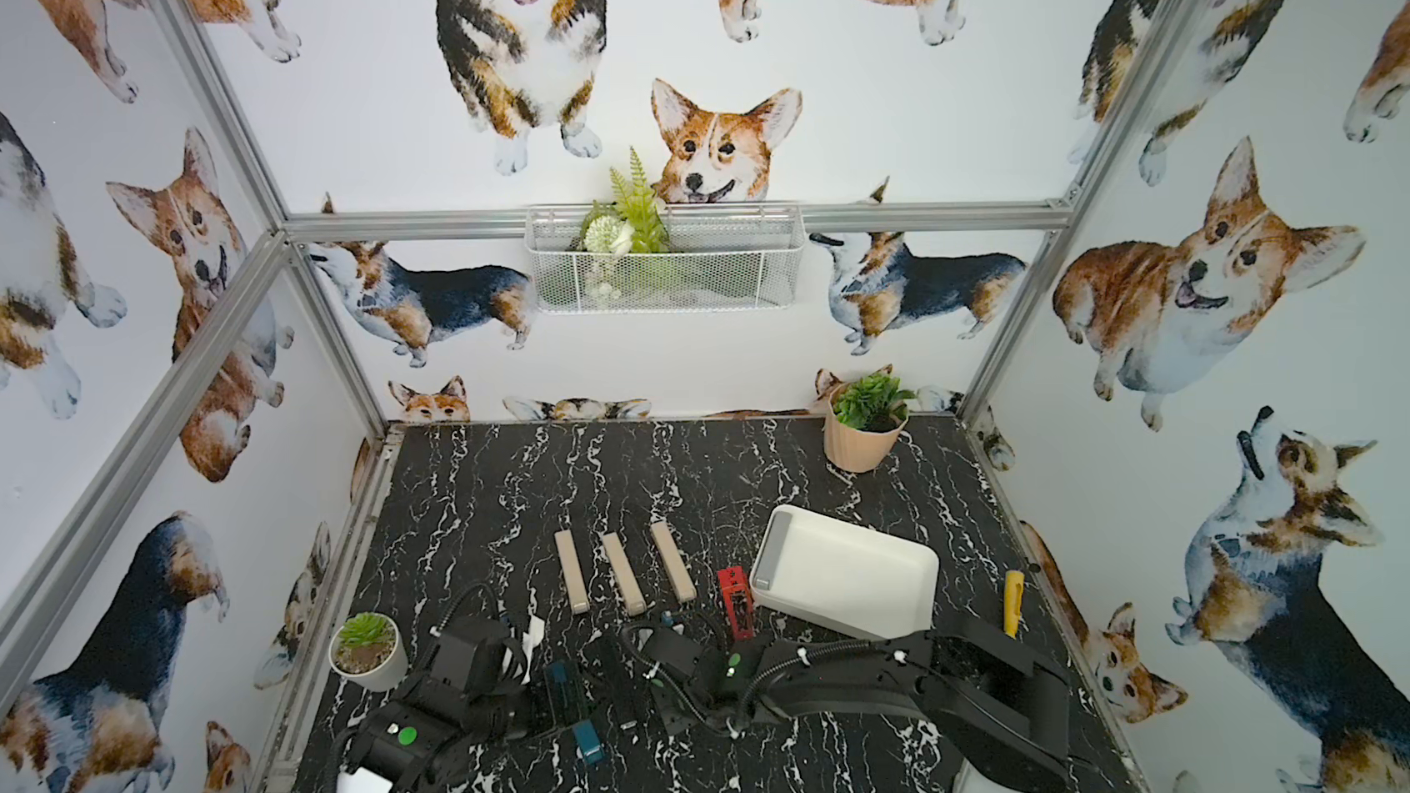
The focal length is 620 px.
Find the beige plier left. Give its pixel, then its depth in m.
(576, 579), 0.983 m
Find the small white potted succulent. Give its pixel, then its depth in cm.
(368, 650), 84.8 cm
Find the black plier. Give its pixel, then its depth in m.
(627, 706), 0.880 m
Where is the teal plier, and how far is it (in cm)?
(590, 746), 82.4 cm
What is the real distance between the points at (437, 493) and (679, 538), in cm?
45.2
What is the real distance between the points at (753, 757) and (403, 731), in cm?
48.9
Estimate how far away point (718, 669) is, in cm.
68.8
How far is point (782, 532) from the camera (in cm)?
103.7
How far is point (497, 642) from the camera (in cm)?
60.7
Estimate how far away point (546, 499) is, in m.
1.123
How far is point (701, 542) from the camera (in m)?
1.059
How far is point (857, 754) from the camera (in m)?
0.841
